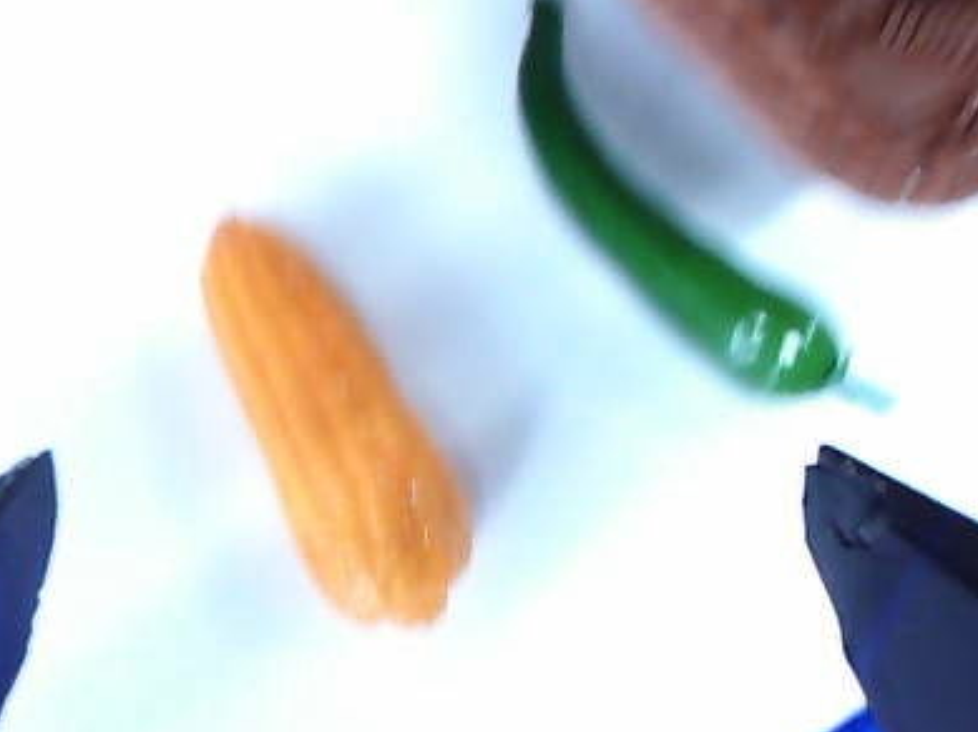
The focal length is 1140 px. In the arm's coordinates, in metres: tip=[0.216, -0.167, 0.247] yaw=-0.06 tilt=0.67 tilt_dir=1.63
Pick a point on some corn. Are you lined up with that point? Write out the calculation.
Corn: at (375, 506)
Where the gripper would land if lowered vertically: (508, 568)
Gap right in the picture ≈ -0.033 m
Gap up in the picture ≈ 0.013 m
Picture right, in the arm's axes = (cos(yaw), sin(yaw)) = (cos(-0.06), sin(-0.06)) = (0.998, -0.060)
Picture up, in the arm's axes = (-sin(yaw), cos(yaw)) = (0.060, 0.998)
Move = gap right × picture right + gap up × picture up = -0.033 × (0.998, -0.060) + 0.013 × (0.060, 0.998) = (-0.032, 0.015) m
New position = tip + move = (0.216, -0.167) + (-0.032, 0.015) = (0.184, -0.152) m
Distance to move = √((-0.032)² + 0.015²) = 0.035 m
Lined up (within 0.02 m)? 0.035 ≥ 0.02, so no
